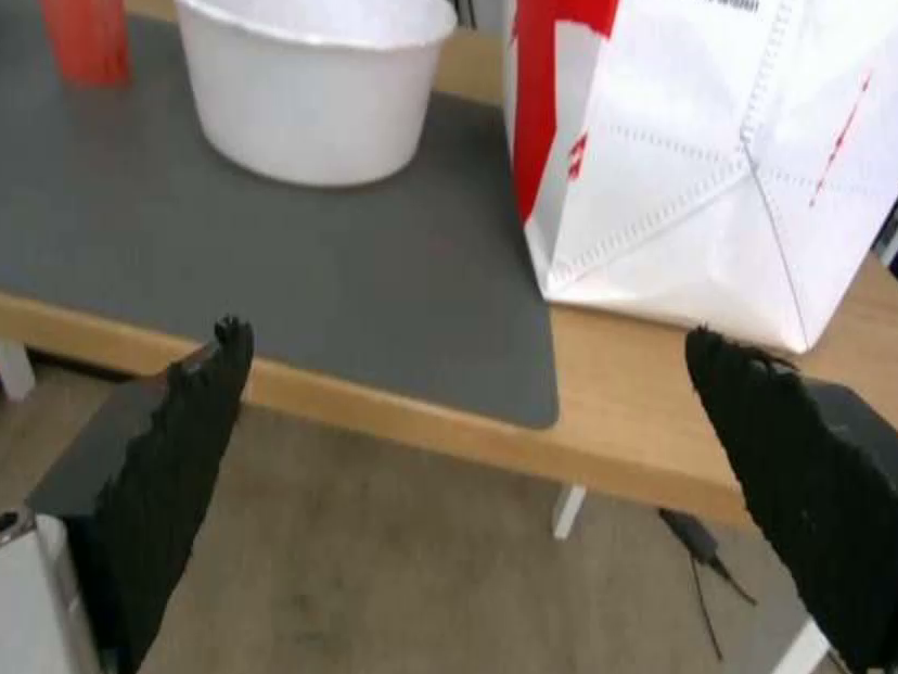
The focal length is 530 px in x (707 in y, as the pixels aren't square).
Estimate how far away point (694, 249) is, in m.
0.34
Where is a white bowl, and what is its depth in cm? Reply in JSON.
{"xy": [308, 83], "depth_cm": 35.7}
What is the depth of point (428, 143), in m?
0.51
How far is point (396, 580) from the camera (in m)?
1.10
